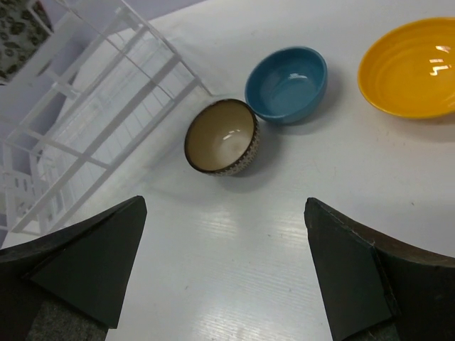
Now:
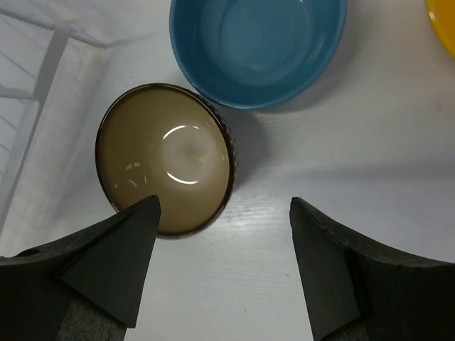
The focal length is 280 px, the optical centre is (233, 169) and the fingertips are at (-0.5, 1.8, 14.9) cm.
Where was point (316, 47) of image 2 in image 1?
[315, 97]
